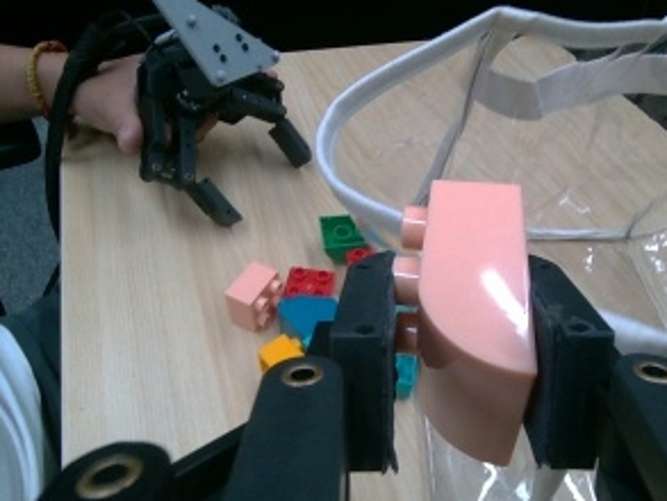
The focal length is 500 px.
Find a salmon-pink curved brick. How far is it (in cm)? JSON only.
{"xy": [253, 294], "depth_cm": 30.6}
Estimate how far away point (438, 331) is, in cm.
8.5
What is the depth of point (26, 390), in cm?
32.4
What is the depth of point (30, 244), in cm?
109.2
